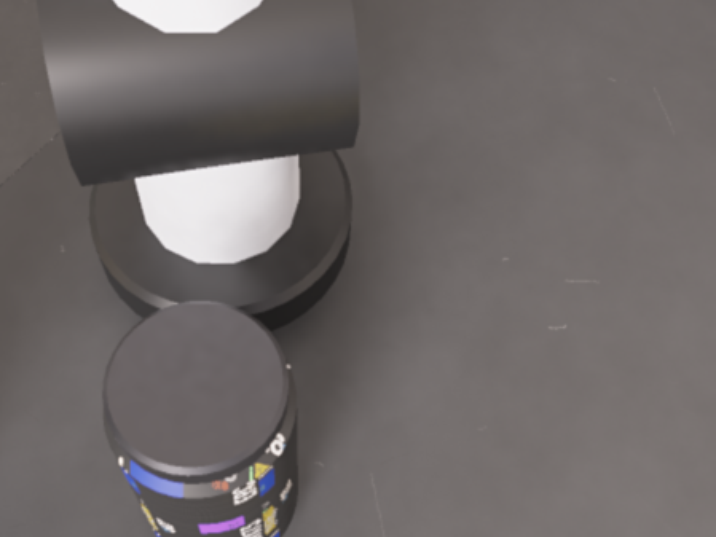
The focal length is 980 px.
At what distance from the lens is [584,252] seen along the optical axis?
0.56 meters

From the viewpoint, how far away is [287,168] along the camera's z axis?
0.47 metres

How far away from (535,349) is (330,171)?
146 millimetres

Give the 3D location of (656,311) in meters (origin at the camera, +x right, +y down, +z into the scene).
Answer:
(0.163, 0.023, 0.542)

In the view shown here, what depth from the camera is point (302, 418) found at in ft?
1.65

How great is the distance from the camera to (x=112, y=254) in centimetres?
50.3

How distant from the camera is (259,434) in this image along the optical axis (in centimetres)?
34.7

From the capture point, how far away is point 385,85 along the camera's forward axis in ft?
2.00

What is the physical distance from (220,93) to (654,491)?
0.29 metres

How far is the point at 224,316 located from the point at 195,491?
6.4cm

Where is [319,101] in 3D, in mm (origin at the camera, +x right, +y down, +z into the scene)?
(-15, -66, 386)

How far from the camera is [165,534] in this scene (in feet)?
1.40

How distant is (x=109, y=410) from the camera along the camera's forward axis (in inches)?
13.73

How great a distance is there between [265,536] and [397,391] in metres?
0.11

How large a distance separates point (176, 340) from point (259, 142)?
0.294 feet

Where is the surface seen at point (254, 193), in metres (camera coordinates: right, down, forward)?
(-0.049, -0.035, 0.458)

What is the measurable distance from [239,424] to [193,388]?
0.072 ft

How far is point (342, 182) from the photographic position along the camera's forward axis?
1.743 ft
